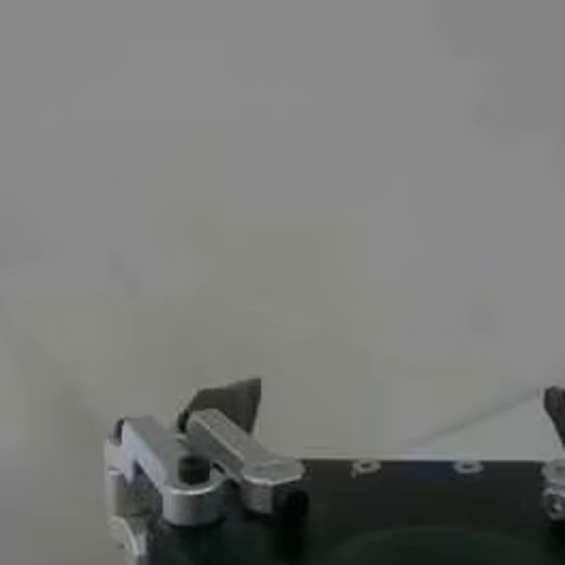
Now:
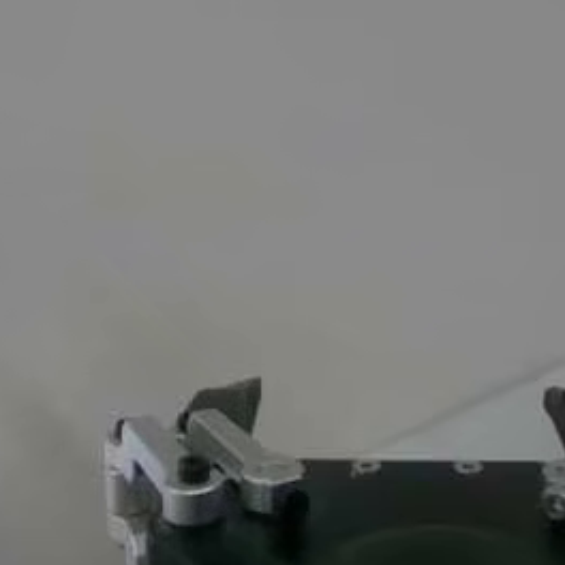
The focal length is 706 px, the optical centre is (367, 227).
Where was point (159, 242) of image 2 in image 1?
[199, 237]
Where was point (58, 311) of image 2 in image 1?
[97, 302]
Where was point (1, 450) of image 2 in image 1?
[35, 438]
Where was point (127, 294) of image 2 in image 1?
[165, 287]
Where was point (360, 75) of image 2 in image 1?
[405, 75]
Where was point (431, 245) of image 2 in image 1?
[469, 246]
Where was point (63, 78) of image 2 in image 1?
[110, 70]
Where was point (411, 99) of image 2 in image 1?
[455, 100]
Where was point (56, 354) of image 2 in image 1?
[93, 344]
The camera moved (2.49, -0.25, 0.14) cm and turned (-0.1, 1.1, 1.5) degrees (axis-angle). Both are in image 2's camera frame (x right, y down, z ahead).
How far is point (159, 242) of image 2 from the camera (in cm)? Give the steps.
Match in image 1: (199, 237)
Lens distortion: small
With the camera's turn undone = (199, 237) rotated by (0.1, -1.1, -1.5) degrees = (185, 240)
Parallax in x = 185 - 159 = 26 px
Pixels from centre = 185 - 367 = -182 px
Depth = (focal length * move right - pixels from centre * move ahead) / parallax = (706 * 2.49 - (-182) * 0.14) / 26 = (1757.94 - (-25.48)) / 26 = 1783.42 / 26 = 68.6 cm
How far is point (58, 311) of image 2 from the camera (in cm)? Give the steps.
Match in image 1: (97, 302)
Lens distortion: small
With the camera's turn undone = (97, 302) rotated by (0.1, -1.1, -1.5) degrees = (83, 309)
Parallax in x = 83 - 58 = 25 px
Pixels from centre = 83 - 367 = -284 px
Depth = (focal length * move right - pixels from centre * move ahead) / parallax = (706 * 2.49 - (-284) * 0.14) / 25 = (1757.94 - (-39.76)) / 25 = 1797.7 / 25 = 71.9 cm
